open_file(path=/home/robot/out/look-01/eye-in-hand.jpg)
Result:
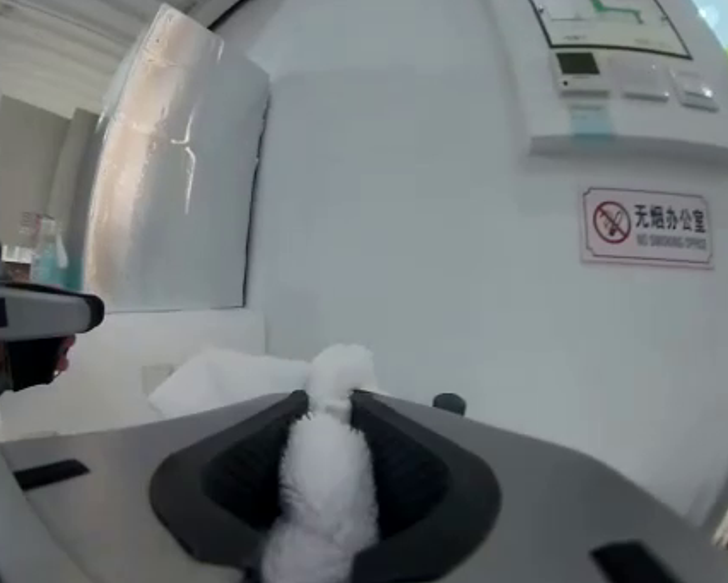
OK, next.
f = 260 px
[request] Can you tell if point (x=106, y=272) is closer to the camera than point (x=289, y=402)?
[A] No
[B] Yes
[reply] A
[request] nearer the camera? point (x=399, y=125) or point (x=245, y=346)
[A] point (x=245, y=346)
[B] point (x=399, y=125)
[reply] B
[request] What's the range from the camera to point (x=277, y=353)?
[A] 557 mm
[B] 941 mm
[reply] A
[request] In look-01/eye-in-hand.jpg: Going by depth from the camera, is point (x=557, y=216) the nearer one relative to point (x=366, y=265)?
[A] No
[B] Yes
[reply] B
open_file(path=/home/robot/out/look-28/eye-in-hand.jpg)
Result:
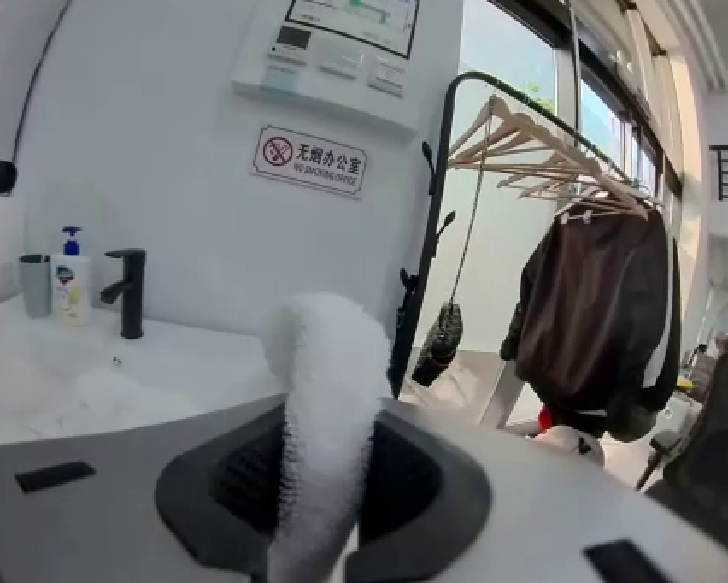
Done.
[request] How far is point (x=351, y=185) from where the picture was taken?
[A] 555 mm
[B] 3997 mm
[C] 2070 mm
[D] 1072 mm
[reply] A
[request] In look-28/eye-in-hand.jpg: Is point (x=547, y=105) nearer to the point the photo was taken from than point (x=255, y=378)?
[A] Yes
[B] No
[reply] B
